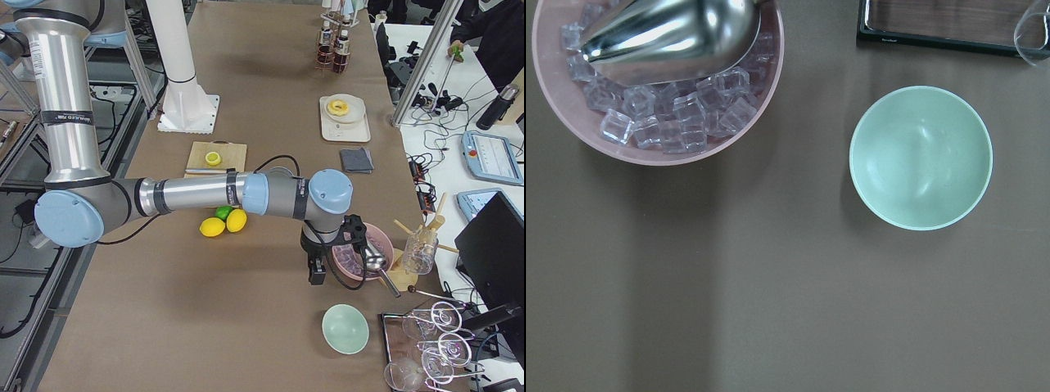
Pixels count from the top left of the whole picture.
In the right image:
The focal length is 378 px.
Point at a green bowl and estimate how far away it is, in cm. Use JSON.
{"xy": [921, 158], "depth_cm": 40.2}
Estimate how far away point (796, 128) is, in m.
0.404
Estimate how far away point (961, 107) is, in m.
0.363
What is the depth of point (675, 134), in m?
0.345
